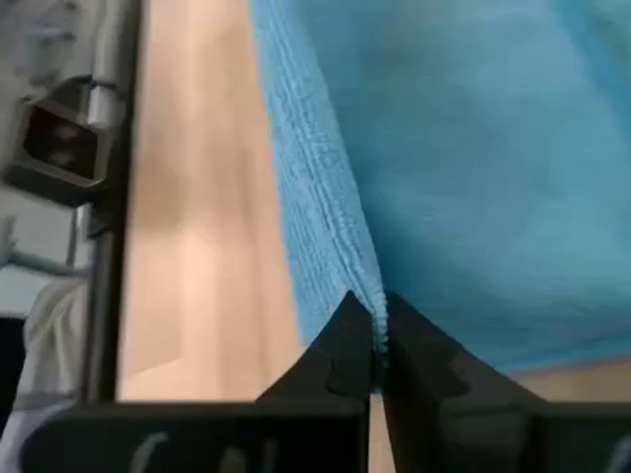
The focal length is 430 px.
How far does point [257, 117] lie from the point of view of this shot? 20.1 centimeters
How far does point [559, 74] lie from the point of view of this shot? 12.5 centimeters
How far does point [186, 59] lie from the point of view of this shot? 26.1 centimeters
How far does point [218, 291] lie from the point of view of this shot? 18.0 centimeters
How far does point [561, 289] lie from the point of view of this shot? 10.4 centimeters
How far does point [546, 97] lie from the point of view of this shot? 12.5 centimeters
